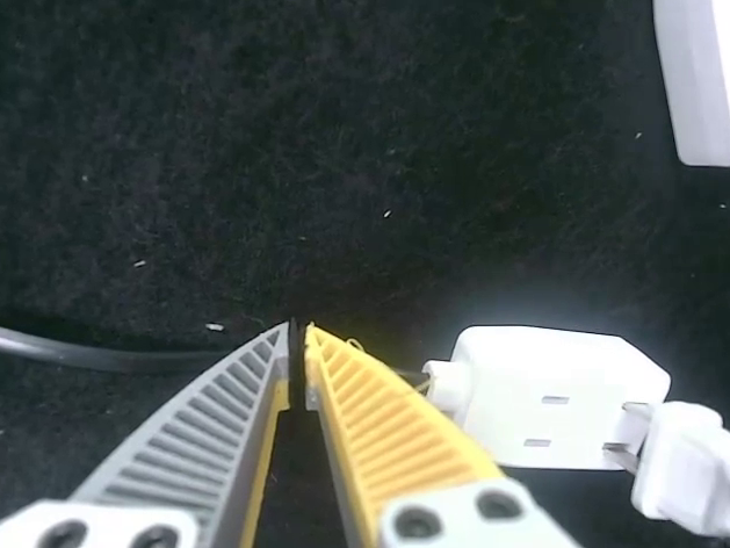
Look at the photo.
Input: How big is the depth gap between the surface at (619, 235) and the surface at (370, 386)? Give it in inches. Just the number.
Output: 1.1
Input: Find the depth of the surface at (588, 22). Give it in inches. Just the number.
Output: 4.6
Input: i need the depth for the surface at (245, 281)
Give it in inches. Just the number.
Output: 4.4
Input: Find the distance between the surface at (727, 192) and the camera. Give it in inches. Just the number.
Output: 5.3
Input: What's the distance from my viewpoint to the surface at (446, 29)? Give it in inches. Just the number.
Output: 4.3
